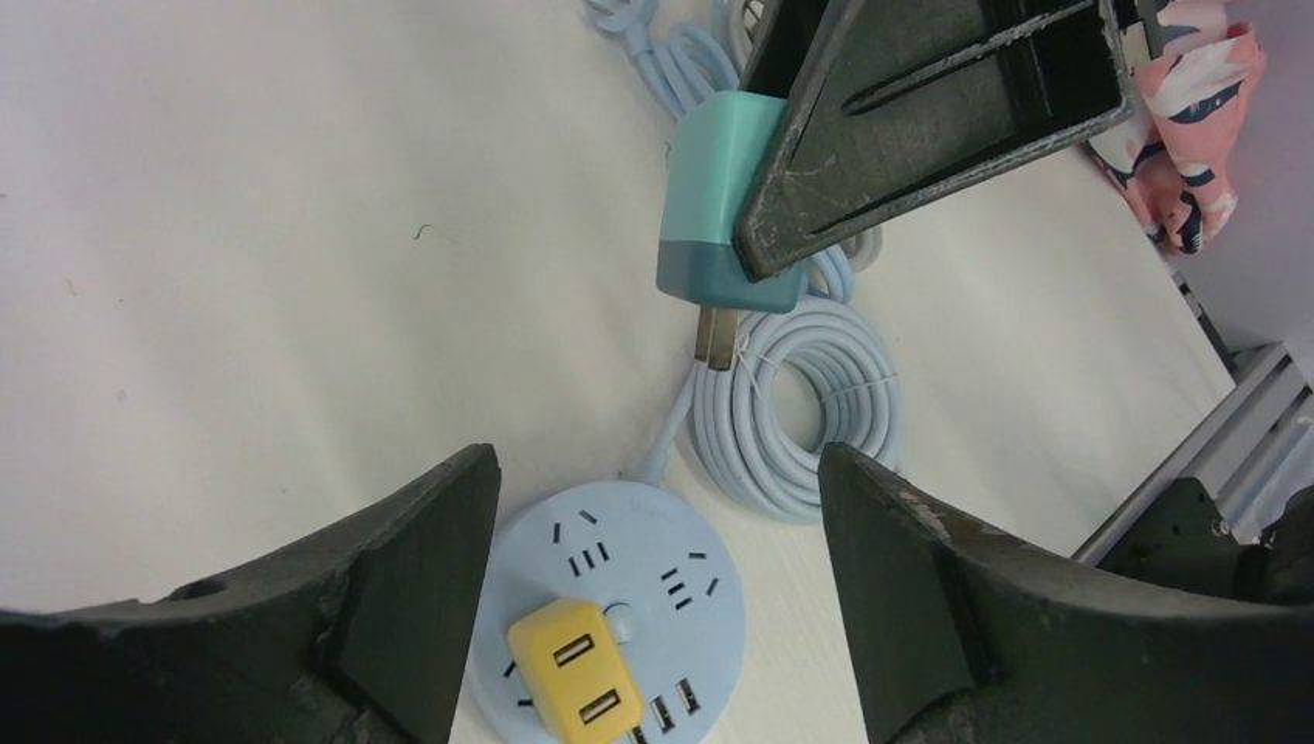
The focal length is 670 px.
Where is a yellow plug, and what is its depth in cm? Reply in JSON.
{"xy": [567, 657], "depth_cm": 19.7}
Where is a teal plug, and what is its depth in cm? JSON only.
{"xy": [727, 127], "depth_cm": 13.7}
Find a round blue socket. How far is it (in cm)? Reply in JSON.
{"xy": [614, 546], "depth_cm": 25.7}
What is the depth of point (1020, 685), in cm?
6.4
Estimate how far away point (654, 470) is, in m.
0.29
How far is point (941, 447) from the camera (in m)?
0.37
